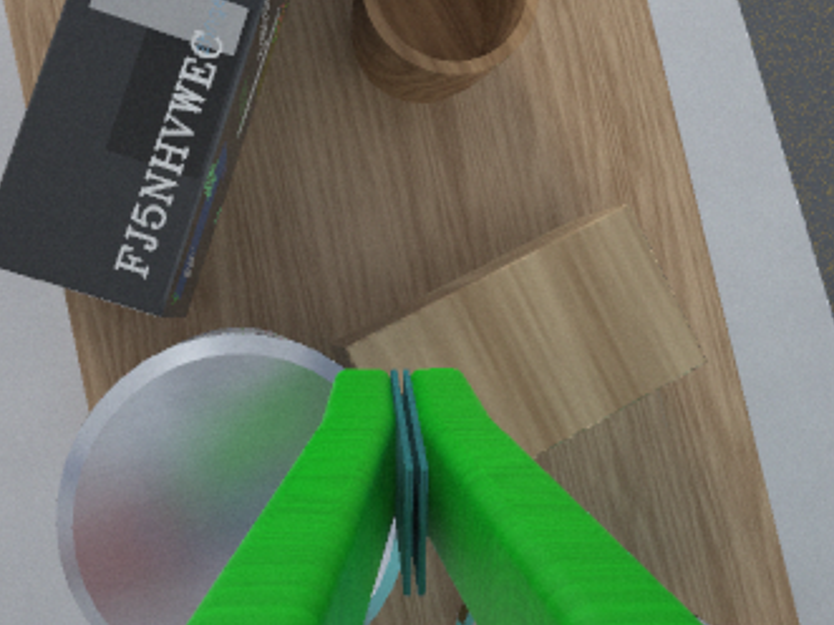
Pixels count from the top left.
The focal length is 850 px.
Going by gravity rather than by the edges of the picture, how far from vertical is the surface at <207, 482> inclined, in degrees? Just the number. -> 90
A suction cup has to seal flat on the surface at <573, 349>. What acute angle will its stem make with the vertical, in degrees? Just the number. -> 0
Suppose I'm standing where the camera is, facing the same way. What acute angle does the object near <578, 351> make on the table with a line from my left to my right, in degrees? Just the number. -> 27
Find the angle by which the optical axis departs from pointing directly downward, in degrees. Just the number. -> 12
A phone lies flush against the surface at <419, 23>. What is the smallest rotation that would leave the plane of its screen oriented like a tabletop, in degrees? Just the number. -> 0
